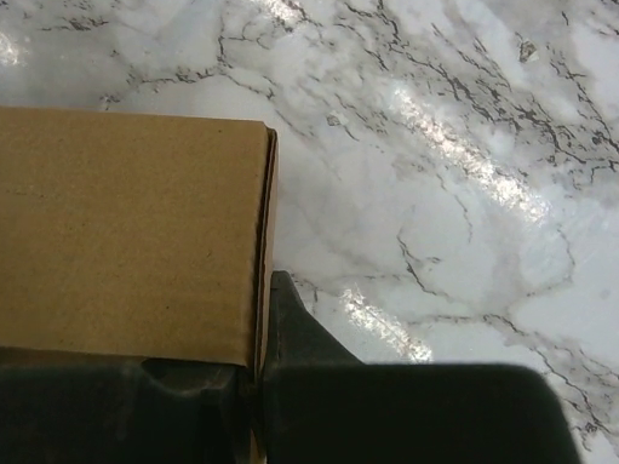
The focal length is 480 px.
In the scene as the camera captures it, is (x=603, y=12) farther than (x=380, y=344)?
No

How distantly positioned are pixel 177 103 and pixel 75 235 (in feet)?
0.31

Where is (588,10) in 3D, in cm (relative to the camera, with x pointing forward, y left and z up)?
(16.2, -9.4, 7.5)

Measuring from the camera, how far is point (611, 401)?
0.679 feet

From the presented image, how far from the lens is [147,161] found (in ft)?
0.32

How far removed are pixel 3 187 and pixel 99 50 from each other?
93 mm

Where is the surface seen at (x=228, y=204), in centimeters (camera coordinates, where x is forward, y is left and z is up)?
(9.3, 1.6, 0.5)

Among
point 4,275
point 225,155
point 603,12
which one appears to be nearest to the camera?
point 4,275

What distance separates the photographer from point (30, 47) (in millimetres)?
162

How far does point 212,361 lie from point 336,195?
0.11 meters

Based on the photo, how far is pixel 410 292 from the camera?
0.19 meters

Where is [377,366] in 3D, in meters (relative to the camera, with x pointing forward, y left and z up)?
(0.035, -0.005, -0.010)

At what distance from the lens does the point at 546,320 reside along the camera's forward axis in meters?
0.20

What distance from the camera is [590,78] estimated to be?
0.552 feet

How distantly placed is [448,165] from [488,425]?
15.4 centimetres

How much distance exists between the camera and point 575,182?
7.06 inches

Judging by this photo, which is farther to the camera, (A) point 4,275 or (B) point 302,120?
(B) point 302,120

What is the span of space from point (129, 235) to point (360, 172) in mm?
107

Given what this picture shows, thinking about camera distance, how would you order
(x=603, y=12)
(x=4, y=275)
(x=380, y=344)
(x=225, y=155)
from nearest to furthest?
(x=4, y=275) → (x=225, y=155) → (x=603, y=12) → (x=380, y=344)

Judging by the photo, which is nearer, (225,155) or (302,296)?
(225,155)

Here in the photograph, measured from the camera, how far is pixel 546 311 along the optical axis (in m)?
0.19

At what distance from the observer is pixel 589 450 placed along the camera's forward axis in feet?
0.70
